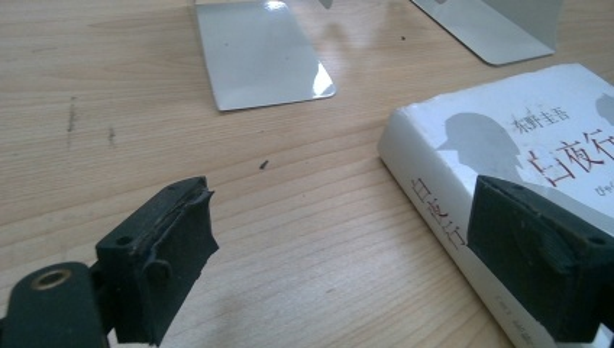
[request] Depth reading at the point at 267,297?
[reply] approximately 139 mm
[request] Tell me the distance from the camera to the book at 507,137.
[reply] approximately 158 mm
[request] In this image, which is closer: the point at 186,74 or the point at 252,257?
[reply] the point at 252,257
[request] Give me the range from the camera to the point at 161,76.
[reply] approximately 211 mm
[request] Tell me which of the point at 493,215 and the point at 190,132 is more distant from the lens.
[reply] the point at 190,132
